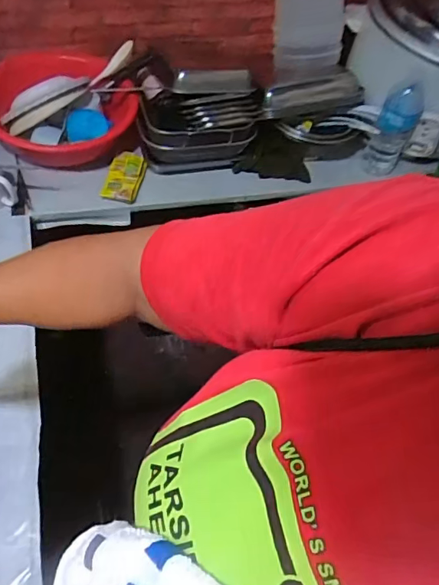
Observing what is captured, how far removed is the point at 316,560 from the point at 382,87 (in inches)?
46.60

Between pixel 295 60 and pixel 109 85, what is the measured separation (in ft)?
1.471

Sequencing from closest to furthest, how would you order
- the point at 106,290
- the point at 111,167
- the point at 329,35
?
the point at 106,290, the point at 111,167, the point at 329,35

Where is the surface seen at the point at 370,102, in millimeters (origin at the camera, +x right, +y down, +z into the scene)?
(363, -459, 1175)

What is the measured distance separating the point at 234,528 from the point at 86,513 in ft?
1.658

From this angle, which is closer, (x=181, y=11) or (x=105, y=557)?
(x=105, y=557)

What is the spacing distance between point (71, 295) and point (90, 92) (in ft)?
2.660

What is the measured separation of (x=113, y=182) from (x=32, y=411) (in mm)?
537

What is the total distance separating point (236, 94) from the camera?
1.052 metres

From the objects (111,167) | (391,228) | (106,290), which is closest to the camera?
(391,228)

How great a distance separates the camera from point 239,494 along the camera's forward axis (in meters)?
0.240

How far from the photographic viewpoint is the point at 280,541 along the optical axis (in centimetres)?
22.0

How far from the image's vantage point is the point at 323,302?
239mm

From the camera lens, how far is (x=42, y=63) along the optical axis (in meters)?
1.052

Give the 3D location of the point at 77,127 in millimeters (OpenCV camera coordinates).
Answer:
(-320, -371, 1042)

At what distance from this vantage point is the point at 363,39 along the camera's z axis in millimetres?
1194

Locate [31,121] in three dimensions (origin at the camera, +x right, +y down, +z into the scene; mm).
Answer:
(-416, -378, 1015)

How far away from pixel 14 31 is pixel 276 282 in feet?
3.603

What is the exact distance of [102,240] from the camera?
0.408 meters

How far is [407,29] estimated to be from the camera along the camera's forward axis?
3.651ft

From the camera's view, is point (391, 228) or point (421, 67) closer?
point (391, 228)

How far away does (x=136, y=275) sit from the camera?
1.308ft

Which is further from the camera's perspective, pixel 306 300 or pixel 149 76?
pixel 149 76
